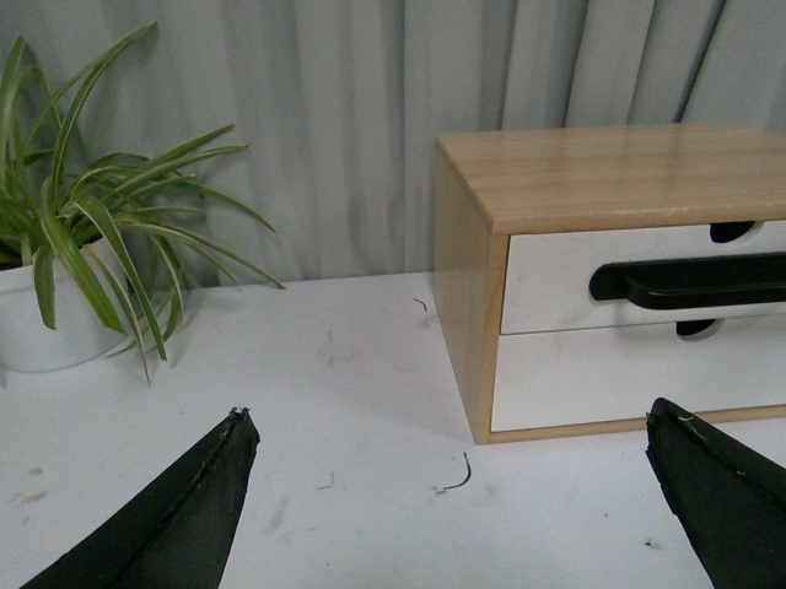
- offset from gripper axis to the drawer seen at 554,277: right: 10.7 centimeters / down: 9.1 centimeters
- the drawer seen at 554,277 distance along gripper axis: 23.3 centimeters
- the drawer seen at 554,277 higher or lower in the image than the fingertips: higher
